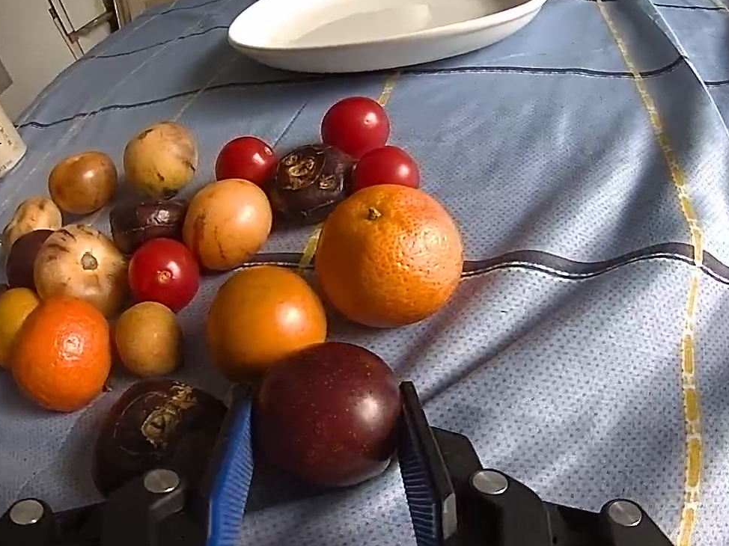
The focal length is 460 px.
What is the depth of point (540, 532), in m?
0.063
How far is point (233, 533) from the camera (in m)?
0.076
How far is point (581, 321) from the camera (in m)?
0.132
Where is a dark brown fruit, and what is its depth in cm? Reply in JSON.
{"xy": [326, 415], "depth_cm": 10.7}
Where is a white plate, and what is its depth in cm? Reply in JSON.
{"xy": [381, 13], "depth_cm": 34.9}
